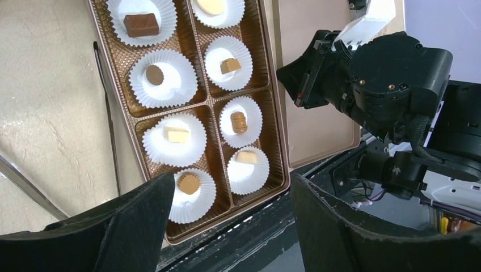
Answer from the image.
If the left and right halves of the photo were swapped, would the lid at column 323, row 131 end up in the right half?
Answer: No.
Turn this picture through a full turn: is the lid then on the left or right of it?
Answer: Right.
